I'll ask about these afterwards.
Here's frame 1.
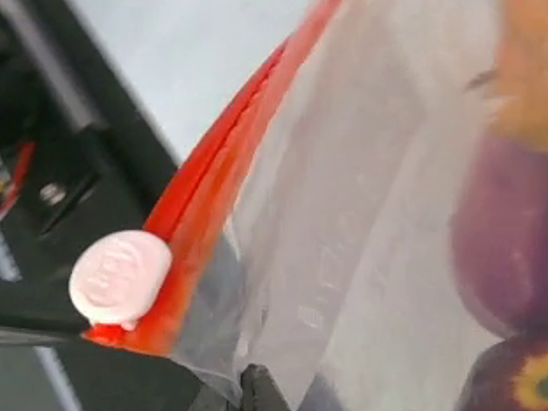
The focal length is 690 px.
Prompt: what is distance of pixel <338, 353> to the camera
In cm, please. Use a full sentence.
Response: In this image, the depth of pixel <338, 353> is roughly 37.9 cm.

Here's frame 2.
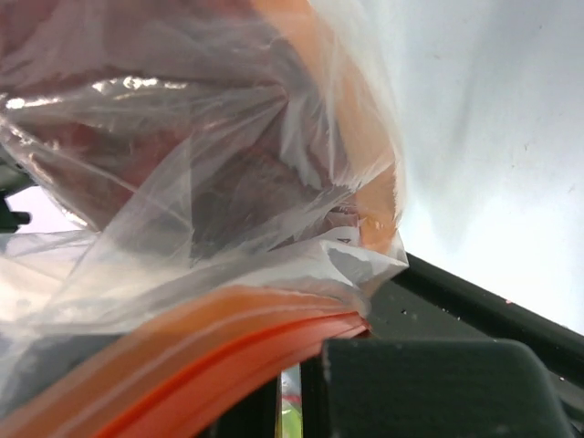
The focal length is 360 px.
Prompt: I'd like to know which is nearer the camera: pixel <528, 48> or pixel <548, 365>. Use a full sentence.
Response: Depth-wise, of pixel <528, 48> and pixel <548, 365>, the nearer is pixel <528, 48>.

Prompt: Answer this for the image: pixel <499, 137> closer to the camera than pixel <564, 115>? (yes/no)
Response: no

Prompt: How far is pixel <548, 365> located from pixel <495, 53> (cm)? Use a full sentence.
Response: The actual distance between pixel <548, 365> and pixel <495, 53> is close to 21.8 cm.

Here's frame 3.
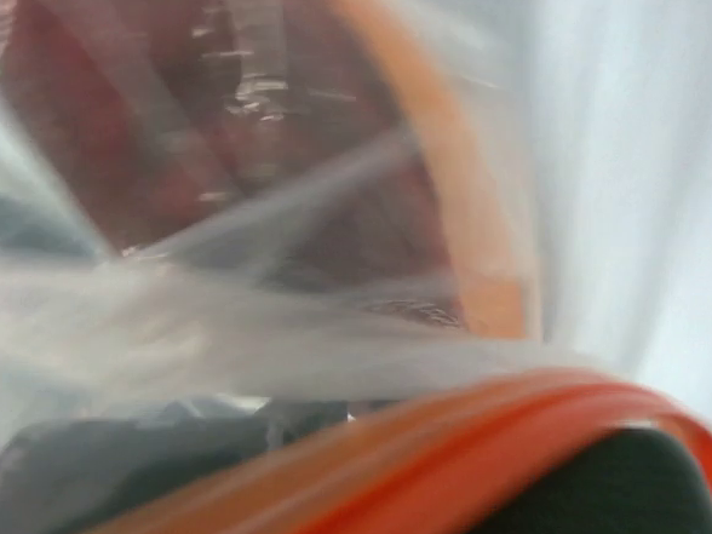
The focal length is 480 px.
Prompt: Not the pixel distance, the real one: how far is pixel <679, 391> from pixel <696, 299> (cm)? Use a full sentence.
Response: The straight-line distance between pixel <679, 391> and pixel <696, 299> is 4.5 cm.

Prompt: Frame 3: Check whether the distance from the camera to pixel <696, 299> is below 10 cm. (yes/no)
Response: no

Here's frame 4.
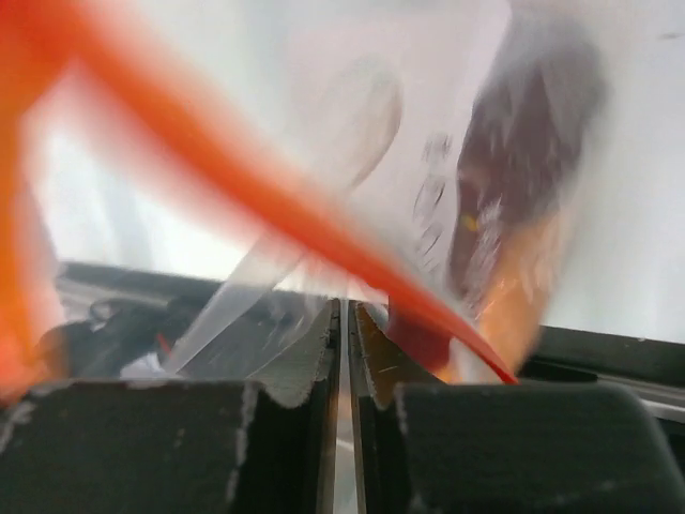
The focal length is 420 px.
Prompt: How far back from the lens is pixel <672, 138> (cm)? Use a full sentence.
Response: In camera coordinates, pixel <672, 138> has a depth of 22.1 cm.

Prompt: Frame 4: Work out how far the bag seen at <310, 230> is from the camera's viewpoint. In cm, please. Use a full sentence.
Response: The image puts the bag seen at <310, 230> at a depth of 31.6 cm.

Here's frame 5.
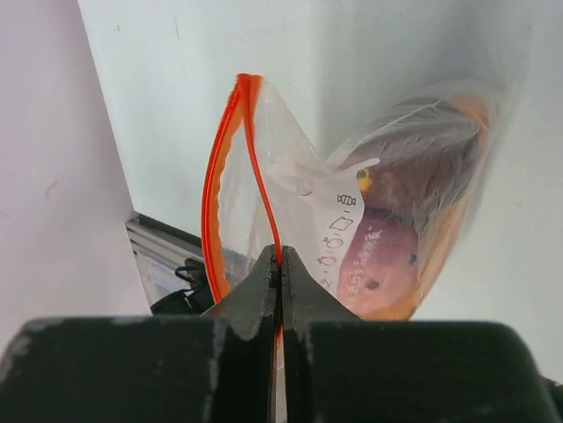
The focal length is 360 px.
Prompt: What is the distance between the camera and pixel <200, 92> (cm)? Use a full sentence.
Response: Pixel <200, 92> is at a depth of 48.7 cm.

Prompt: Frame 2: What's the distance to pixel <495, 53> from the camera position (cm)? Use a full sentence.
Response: The estimated depth of pixel <495, 53> from the camera is 19.3 cm.

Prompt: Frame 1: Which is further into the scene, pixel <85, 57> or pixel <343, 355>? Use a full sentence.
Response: Of the pair pixel <85, 57> and pixel <343, 355>, the one farther out is pixel <85, 57>.

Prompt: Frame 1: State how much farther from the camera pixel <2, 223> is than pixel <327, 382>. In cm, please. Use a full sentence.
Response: Along the optical axis, pixel <2, 223> is offset behind pixel <327, 382> by 16.7 cm.

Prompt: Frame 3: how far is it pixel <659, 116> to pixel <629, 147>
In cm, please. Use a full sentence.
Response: A straight line from pixel <659, 116> to pixel <629, 147> would be 1.5 cm long.

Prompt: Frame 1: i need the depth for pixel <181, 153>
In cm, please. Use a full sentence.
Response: Seen from the camera, pixel <181, 153> lies at a depth of 46.4 cm.

